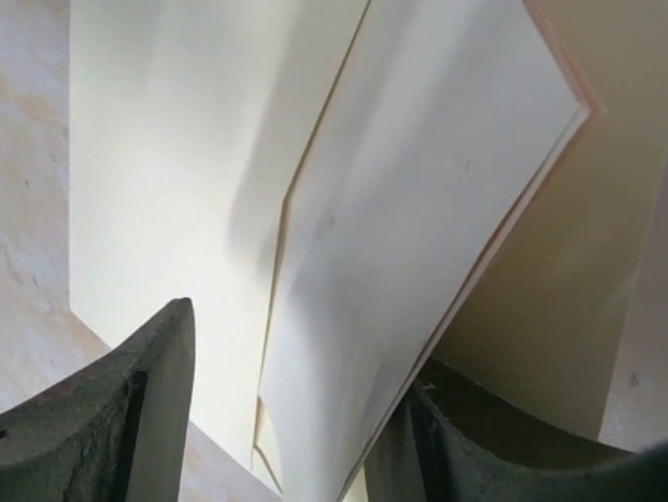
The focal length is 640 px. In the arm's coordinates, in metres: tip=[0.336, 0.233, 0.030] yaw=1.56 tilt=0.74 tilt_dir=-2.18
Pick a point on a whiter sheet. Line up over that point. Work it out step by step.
Whiter sheet: at (452, 114)
Going straight down, the gripper lands at: (298, 291)
Error right in the picture: about 0.036 m
Error up in the picture: about 0.054 m
Picture right, in the arm's axes = (cos(yaw), sin(yaw)) = (cos(1.56), sin(1.56)) = (0.011, 1.000)
Picture up, in the arm's axes = (-sin(yaw), cos(yaw)) = (-1.000, 0.011)
Move = error right * picture right + error up * picture up = 0.036 * (0.011, 1.000) + 0.054 * (-1.000, 0.011) = (-0.054, 0.037) m
Target = tip + move = (0.336, 0.233) + (-0.054, 0.037) = (0.282, 0.270) m
Length of the move = sqrt((-0.054)^2 + 0.037^2) = 0.065 m
Lined up before the move (within 0.02 m)? 0.065 >= 0.02, so no
